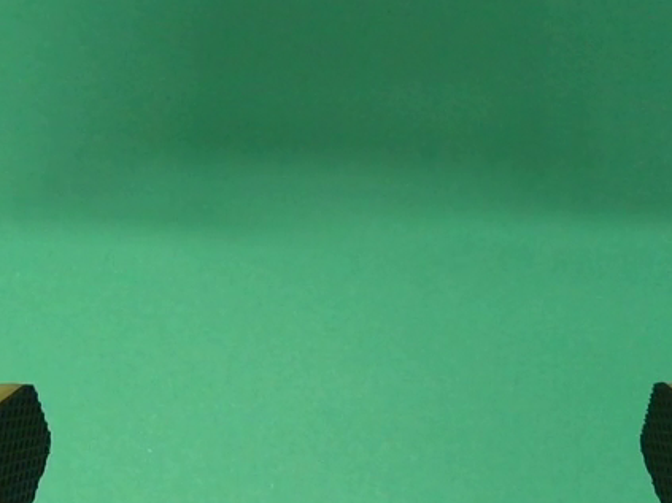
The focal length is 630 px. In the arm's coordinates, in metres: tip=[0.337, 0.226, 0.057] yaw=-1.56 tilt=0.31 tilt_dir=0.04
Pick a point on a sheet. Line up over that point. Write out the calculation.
Sheet: at (312, 188)
Spot straight below the gripper: (347, 305)
Offset right in the picture ~ -0.008 m
Offset up in the picture ~ 0.027 m
Picture right, in the arm's axes = (cos(yaw), sin(yaw)) = (cos(-1.56), sin(-1.56)) = (0.011, -1.000)
Picture up, in the arm's axes = (-sin(yaw), cos(yaw)) = (1.000, 0.011)
Move = offset right * picture right + offset up * picture up = -0.008 * (0.011, -1.000) + 0.027 * (1.000, 0.011) = (0.027, 0.008) m
Target = tip + move = (0.337, 0.226) + (0.027, 0.008) = (0.364, 0.234) m
Length of the move = sqrt(0.027**2 + 0.008**2) = 0.028 m
Already lined up (within 0.02 m)? 0.028 >= 0.02, so no
